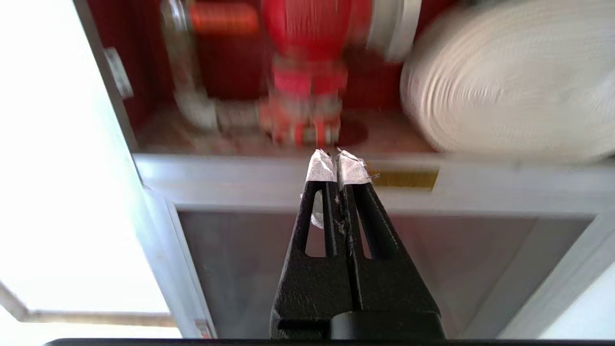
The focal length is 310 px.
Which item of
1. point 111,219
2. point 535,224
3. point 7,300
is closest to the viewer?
point 535,224

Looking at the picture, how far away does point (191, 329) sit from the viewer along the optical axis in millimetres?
593

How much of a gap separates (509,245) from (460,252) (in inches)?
2.63

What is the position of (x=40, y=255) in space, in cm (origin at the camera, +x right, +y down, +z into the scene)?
(-72.7, 22.2, 82.3)

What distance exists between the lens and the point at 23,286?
915 mm

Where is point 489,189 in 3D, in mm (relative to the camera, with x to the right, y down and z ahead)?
(216, 19, 372)

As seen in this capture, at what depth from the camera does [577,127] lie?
1.172 feet

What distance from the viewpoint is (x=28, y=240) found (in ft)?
2.583

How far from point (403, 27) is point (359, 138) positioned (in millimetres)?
151

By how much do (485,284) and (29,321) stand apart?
1.341 meters

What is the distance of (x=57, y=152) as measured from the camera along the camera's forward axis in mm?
620

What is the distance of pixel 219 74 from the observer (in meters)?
0.432

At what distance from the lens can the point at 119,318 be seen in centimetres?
100.3

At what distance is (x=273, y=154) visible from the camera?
367 mm

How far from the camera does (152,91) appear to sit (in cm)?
45.2

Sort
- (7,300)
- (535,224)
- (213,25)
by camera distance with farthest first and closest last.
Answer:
1. (7,300)
2. (535,224)
3. (213,25)

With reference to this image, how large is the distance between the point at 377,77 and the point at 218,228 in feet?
1.018

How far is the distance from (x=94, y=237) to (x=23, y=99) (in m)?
0.372

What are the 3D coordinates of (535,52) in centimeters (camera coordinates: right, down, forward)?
(23.5, -12.6, 32.2)

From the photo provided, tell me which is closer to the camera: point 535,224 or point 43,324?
point 535,224

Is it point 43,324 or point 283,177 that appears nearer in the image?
point 283,177

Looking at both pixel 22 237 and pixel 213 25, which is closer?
pixel 213 25

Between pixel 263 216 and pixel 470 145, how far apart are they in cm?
27.1
